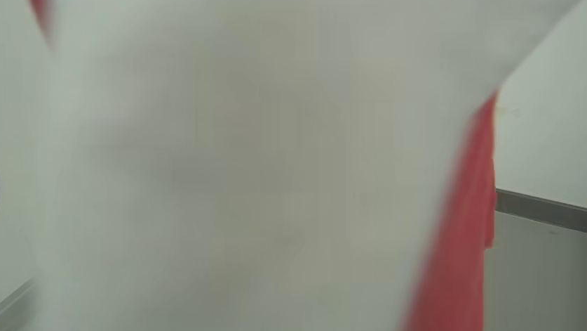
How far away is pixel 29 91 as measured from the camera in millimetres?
552

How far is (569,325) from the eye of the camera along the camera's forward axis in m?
0.514

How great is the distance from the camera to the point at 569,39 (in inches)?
18.32

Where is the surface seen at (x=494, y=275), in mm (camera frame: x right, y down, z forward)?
(328, 180, 595)

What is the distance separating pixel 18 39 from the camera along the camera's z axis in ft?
1.696

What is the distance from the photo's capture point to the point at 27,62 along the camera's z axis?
1.774 feet

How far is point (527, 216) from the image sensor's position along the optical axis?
649 millimetres

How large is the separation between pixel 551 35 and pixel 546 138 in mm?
159

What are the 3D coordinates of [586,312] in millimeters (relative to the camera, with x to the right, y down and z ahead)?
(421, 211, 520)

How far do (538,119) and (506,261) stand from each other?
24.1 cm

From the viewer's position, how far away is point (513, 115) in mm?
561

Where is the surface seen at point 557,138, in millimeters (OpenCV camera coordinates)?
(396, -41, 545)

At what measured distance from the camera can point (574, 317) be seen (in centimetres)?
51.9

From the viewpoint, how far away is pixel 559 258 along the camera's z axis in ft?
1.945
